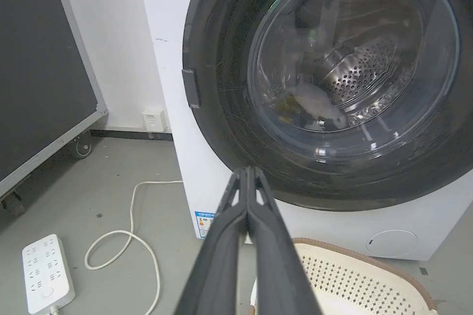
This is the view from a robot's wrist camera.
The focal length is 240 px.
<question>Can I get the width of the white power strip located at x=49, y=286? Answer in cm. No need to be exact.</question>
<answer>11 centimetres</answer>
<question>I'd like to know which is nearer the camera: the machine located at x=357, y=90 or the white power strip located at x=49, y=286.</question>
<answer>the machine</answer>
